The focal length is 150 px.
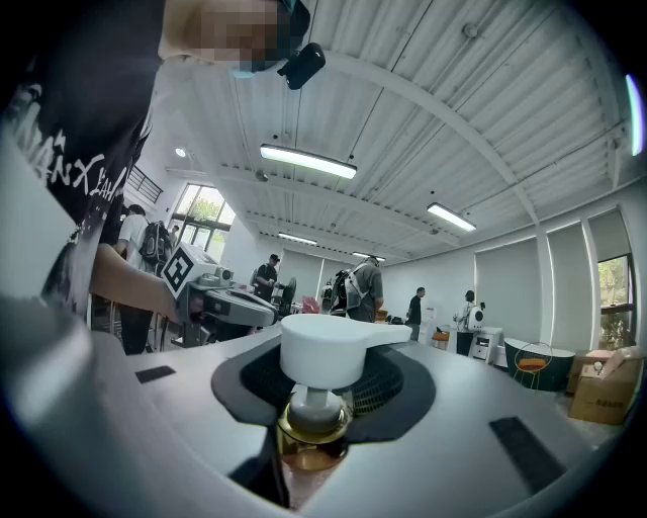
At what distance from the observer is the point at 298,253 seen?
5.935 meters

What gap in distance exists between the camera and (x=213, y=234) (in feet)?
19.620

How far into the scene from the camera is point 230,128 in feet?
5.043

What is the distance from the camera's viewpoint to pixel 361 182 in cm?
233.6

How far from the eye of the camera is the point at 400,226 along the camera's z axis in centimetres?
344.3

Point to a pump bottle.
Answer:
[327,349]

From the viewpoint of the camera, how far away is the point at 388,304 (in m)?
5.589

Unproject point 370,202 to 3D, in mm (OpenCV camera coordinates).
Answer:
(867, -1026, 2779)

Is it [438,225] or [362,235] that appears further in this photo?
[362,235]

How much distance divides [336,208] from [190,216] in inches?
292.54

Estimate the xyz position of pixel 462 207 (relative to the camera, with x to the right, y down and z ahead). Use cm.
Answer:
(251.5, -88.8, 217.7)

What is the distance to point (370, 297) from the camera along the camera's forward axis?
1.569 metres

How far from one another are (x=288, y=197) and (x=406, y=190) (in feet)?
7.743

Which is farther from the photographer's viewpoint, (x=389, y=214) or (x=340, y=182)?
(x=389, y=214)

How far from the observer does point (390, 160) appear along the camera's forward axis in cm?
176.1

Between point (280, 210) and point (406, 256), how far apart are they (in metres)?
4.338

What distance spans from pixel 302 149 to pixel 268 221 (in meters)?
2.916

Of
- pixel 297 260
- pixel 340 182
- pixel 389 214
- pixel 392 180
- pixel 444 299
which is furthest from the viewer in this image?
pixel 297 260
